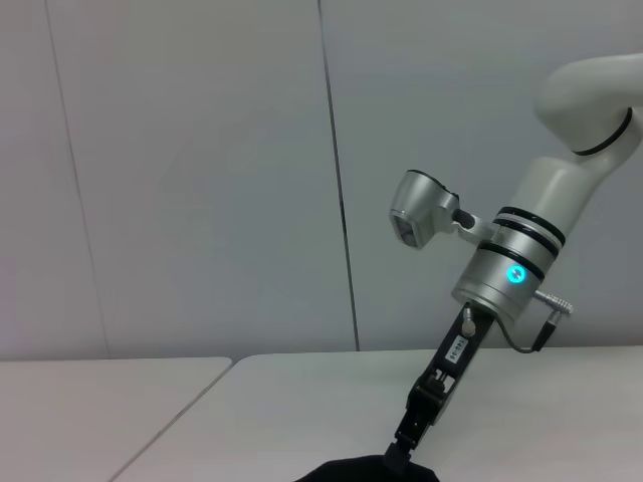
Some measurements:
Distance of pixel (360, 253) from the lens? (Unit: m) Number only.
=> 0.754
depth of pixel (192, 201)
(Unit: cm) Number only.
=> 78.2
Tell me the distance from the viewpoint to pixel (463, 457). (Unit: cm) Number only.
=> 50.4
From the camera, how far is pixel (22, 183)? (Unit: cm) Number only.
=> 82.2
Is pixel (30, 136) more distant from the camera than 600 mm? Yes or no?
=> Yes
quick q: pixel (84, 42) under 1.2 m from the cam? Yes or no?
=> Yes
